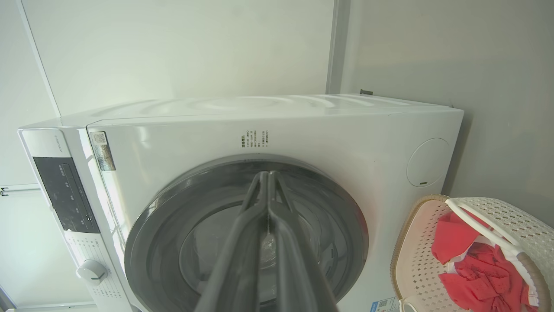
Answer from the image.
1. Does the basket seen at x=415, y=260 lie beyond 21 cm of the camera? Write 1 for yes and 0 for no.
1
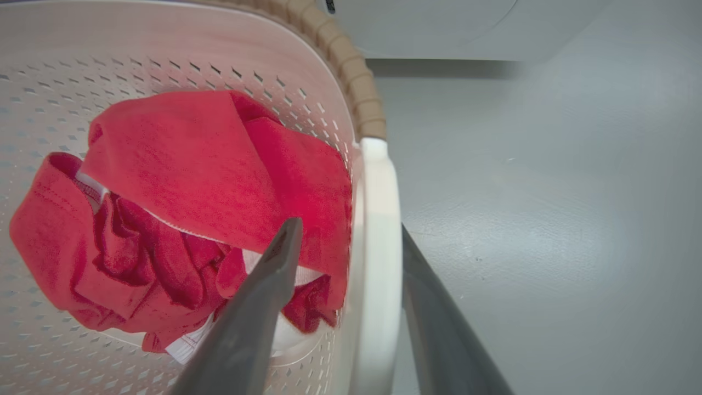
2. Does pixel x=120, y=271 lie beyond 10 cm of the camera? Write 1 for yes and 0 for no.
1
